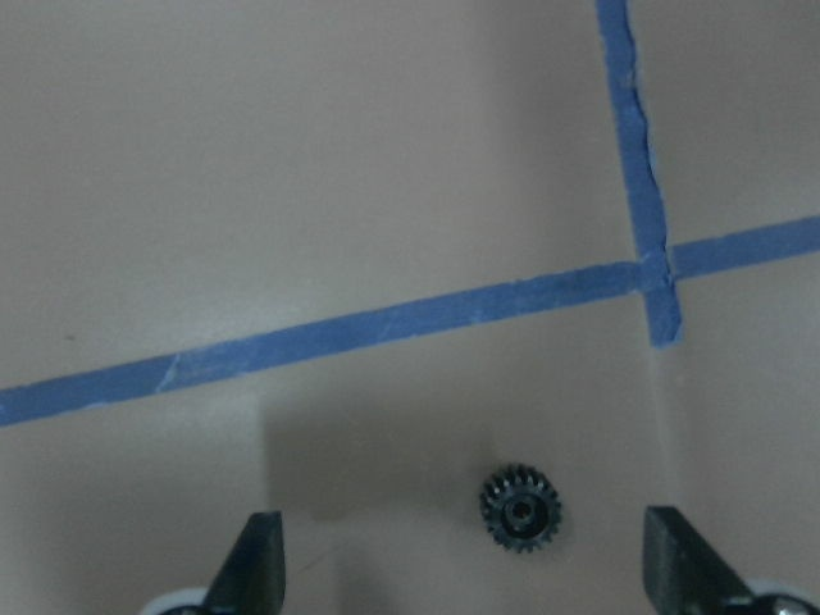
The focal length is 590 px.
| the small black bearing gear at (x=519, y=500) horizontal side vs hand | Right. |
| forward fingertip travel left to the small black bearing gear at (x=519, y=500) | 0.007 meters. |
